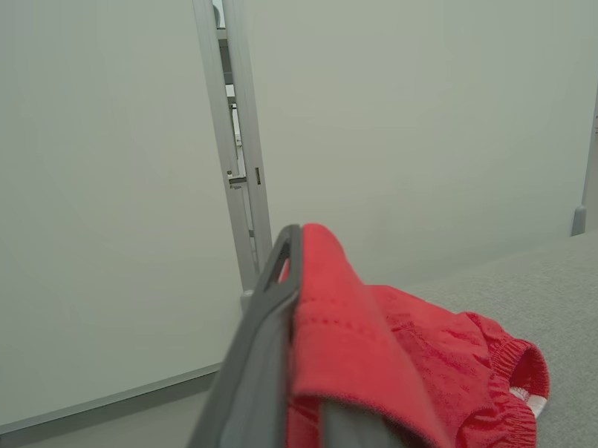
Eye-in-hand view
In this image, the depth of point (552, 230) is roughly 106 centimetres.
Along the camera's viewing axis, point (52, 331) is 69 centimetres out.
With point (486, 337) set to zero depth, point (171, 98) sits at 33 centimetres.
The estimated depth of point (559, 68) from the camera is 89 centimetres.
